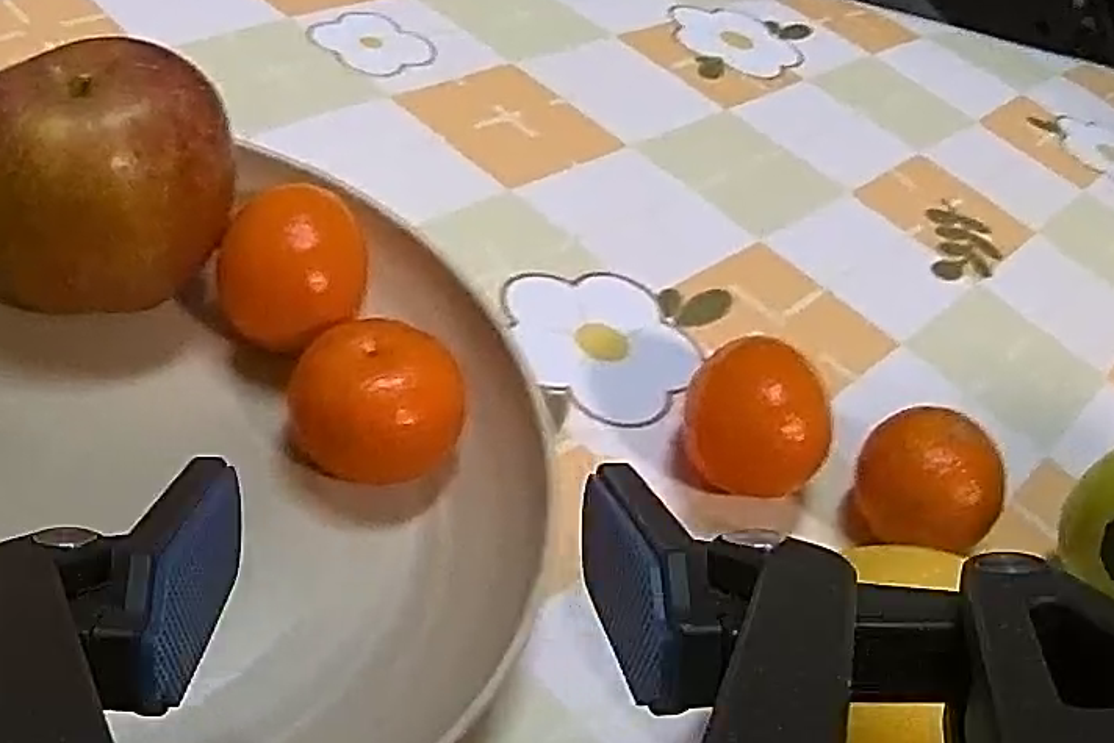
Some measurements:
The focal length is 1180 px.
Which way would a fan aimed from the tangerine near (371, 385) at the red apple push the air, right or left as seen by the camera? left
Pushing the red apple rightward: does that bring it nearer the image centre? yes
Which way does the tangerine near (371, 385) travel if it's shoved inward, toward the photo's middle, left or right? right
